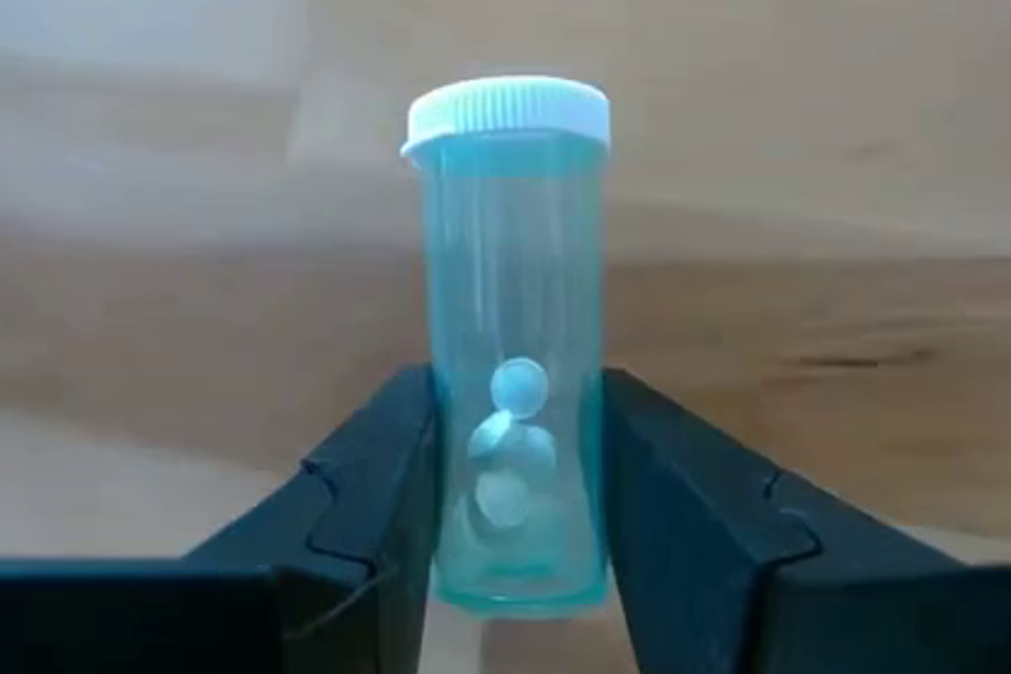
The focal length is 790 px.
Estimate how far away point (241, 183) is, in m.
0.140
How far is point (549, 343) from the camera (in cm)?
9.9
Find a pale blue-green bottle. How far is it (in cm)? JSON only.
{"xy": [507, 132], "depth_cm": 9.9}
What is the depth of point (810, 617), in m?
0.054
